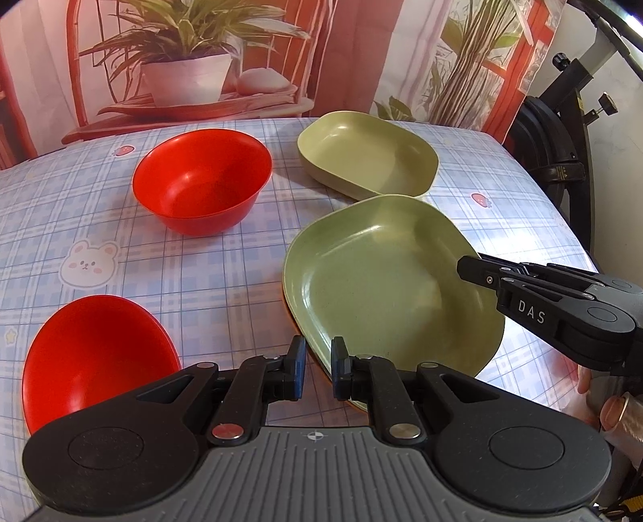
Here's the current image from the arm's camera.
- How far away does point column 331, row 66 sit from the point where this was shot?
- 435 mm.
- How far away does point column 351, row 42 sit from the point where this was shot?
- 395 mm.
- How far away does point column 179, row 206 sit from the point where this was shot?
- 259 mm.
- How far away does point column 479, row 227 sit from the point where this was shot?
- 311 mm.
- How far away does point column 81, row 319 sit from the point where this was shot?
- 149 mm.
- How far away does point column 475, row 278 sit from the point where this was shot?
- 196 mm.
